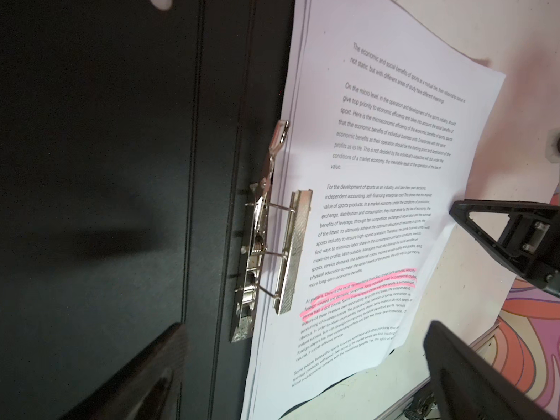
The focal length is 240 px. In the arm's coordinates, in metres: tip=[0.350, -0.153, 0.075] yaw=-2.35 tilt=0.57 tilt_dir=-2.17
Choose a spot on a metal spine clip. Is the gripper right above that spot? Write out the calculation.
Metal spine clip: pixel (256, 250)
Where the gripper would land: (247, 266)
Error right in the image ≈ 0.005 m
Error up in the image ≈ 0.009 m
Image right, in the arm's axes = (cos(yaw), sin(yaw)) = (cos(-2.35), sin(-2.35)) = (-0.703, -0.711)
Image up, in the arm's axes = (-sin(yaw), cos(yaw)) = (0.711, -0.703)
Move = error right * image right + error up * image up = 0.005 * (-0.703, -0.711) + 0.009 * (0.711, -0.703) = (0.003, -0.010) m
Goal = tip + move = (0.350, -0.153) + (0.003, -0.010) = (0.353, -0.163) m
Length of the move = sqrt(0.003^2 + (-0.010)^2) = 0.010 m
Lined up (within 0.02 m)? 0.010 < 0.02, so yes
